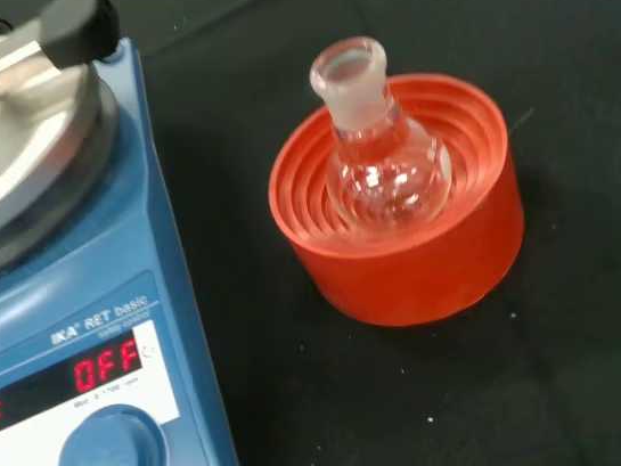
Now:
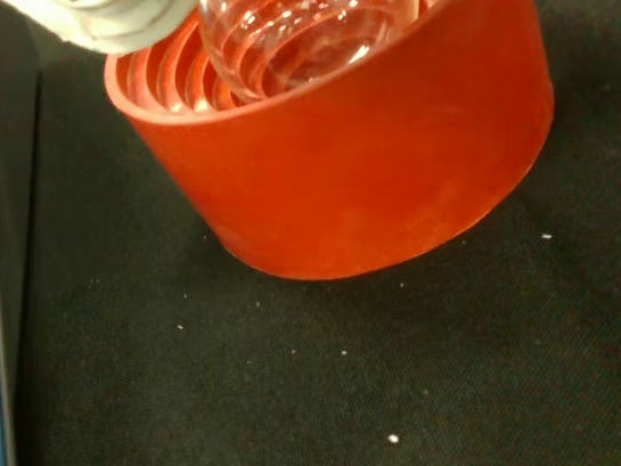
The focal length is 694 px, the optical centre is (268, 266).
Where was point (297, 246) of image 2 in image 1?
[378, 309]
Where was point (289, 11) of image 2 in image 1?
[381, 181]
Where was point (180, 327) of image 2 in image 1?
[302, 346]
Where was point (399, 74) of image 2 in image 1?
[446, 242]
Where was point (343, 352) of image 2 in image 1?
[402, 371]
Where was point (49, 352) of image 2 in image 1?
[217, 353]
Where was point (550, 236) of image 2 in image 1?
[516, 315]
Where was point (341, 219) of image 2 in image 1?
[405, 300]
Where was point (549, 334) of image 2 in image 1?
[511, 371]
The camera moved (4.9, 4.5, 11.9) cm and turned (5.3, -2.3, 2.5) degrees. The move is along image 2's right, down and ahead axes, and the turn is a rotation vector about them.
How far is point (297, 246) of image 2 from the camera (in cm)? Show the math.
Match in image 1: (378, 309)
Lens distortion: small
With the camera's turn undone = (378, 309) rotated by (-5.3, 2.3, -2.5) degrees = (411, 369)
Shift in y = 369 - 246 = 123 px
Pixels from centre = 369 - 266 = 103 px
Depth = (focal length * move down - pixels from centre * move ahead) / shift = (694 * 4.5 - 103 * 11.9) / 123 = (3123 - 1225.7) / 123 = 1897.3 / 123 = 15.4 cm
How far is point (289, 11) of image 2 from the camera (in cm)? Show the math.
Match in image 1: (381, 181)
Lens distortion: small
With the camera's turn undone = (381, 181) rotated by (-5.3, 2.3, -2.5) degrees = (406, 240)
Shift in y = 240 - 11 = 229 px
Pixels from centre = 240 - 266 = -26 px
Depth = (focal length * move down - pixels from centre * move ahead) / shift = (694 * 4.5 - (-26) * 11.9) / 229 = (3123 - (-309.4)) / 229 = 3432.4 / 229 = 15.0 cm
